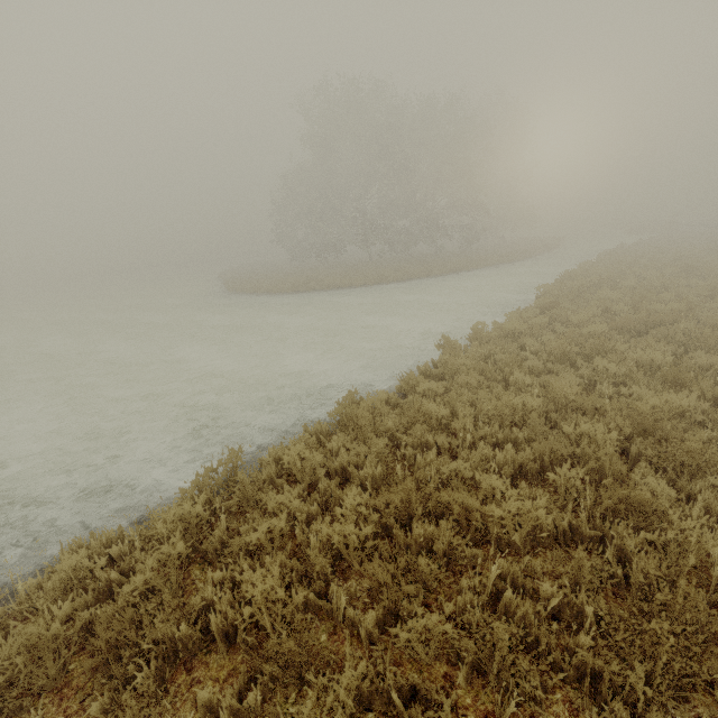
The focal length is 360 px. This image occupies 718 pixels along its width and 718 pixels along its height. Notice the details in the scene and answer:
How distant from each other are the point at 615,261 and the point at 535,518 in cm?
2200

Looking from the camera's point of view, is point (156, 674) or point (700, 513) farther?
point (700, 513)

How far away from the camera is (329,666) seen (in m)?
2.97

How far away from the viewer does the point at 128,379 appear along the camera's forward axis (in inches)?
454

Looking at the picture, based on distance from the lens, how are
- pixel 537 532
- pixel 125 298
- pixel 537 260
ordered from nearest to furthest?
pixel 537 532
pixel 537 260
pixel 125 298

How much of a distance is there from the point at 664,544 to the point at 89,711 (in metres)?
5.25

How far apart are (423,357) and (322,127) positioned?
2974 cm

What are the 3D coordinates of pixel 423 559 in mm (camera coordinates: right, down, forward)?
(604, 1874, 3359)

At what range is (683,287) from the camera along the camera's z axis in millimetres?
12648

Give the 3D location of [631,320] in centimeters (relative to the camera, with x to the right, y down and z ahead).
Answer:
(712, -101, 940)

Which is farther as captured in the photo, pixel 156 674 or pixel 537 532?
pixel 537 532

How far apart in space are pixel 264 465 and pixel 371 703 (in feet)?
10.6

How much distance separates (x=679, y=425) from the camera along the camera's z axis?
4.63 metres

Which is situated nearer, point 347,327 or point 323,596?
point 323,596

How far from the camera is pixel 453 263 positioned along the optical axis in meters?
28.5

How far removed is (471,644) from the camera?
8.98ft

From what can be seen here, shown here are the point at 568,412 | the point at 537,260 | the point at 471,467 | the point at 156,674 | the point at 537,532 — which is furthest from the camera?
the point at 537,260

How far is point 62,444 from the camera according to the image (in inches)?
307

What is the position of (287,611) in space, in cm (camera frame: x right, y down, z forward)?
(-64, 229, 325)

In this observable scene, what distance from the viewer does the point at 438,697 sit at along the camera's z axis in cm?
245

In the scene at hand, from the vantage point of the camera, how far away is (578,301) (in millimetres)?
13203

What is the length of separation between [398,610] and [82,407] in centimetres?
1015
